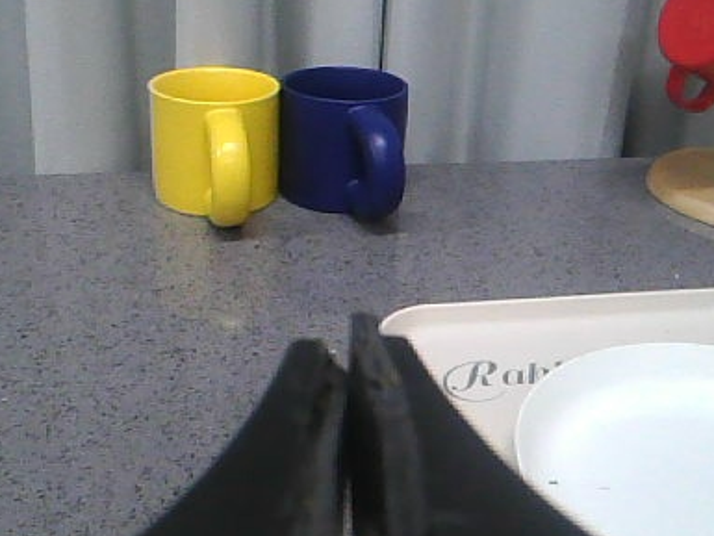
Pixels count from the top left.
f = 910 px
Has point column 245, row 327 got more than 22 cm of space between it and the camera? Answer yes or no. yes
i need the depth for point column 525, row 290
A rough figure will do. about 53 cm
How far does point column 130, row 151 lie from the point of view of this shot? A rough figure will do. about 69 cm
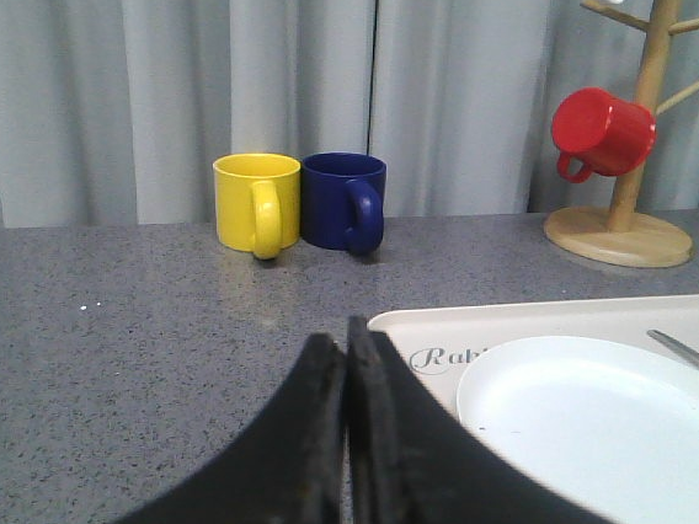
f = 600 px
Has point column 0, row 432 got more than 60 cm of space between it and the camera? Answer yes or no. no
i need the depth for point column 247, row 99
A rough figure will do. about 63 cm
How far does point column 192, row 281 lie from the point of view of this shot? A rough figure will do. about 55 cm
